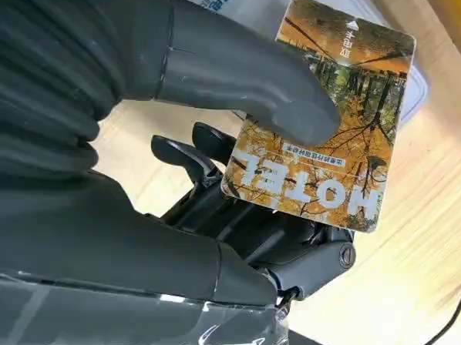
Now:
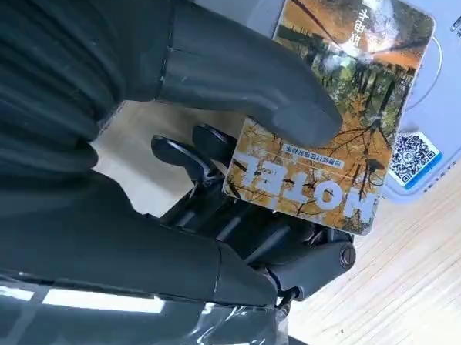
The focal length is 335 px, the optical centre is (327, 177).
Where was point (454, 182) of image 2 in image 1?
hidden
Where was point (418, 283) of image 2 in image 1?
[359, 259]
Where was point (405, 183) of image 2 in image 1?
hidden
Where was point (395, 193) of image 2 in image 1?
hidden
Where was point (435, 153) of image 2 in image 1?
hidden
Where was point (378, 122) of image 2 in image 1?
moved
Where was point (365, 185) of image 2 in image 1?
moved
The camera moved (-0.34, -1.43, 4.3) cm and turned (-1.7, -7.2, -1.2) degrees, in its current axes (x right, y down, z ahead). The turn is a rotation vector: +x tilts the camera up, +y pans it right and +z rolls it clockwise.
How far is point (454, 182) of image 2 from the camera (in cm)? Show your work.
In image 1: hidden, so can't triangulate
Depth ≈ 21.0 cm
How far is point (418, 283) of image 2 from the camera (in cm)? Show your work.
In image 1: (359, 259)
Lens distortion: small
Corrected for the turn = (359, 259) rotated by (1.7, 7.2, 1.2) degrees = (400, 251)
Parallax in y = 251 − 283 = -32 px
Pixels from centre = 251 − 177 = 74 px
Depth = (focal length × move down − pixels from centre × move ahead) ÷ parallax = (335 × (-1.43) − 74 × 4.3) ÷ (-32) = (-479.05 − 318.2) ÷ (-32) = -797.25 ÷ (-32) = 24.9 cm
